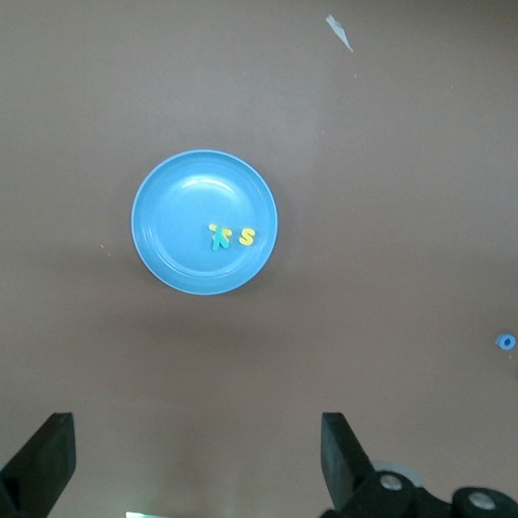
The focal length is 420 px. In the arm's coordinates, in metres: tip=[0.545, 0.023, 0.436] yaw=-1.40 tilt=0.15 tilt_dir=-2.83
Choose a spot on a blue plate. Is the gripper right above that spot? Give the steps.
Blue plate: pixel (204, 215)
Spot straight below the gripper: (211, 236)
Error right in the picture ~ -0.009 m
Error up in the picture ~ 0.030 m
Picture right, in the arm's axes = (cos(yaw), sin(yaw)) = (cos(-1.40), sin(-1.40)) = (0.170, -0.985)
Picture up, in the arm's axes = (-sin(yaw), cos(yaw)) = (0.985, 0.170)
Move = error right * picture right + error up * picture up = -0.009 * (0.170, -0.985) + 0.030 * (0.985, 0.170) = (0.028, 0.014) m
Target = tip + move = (0.545, 0.023) + (0.028, 0.014) = (0.573, 0.037) m
Distance to move = sqrt(0.028**2 + 0.014**2) = 0.031 m
Lined up (within 0.02 m)? 0.031 >= 0.02, so no
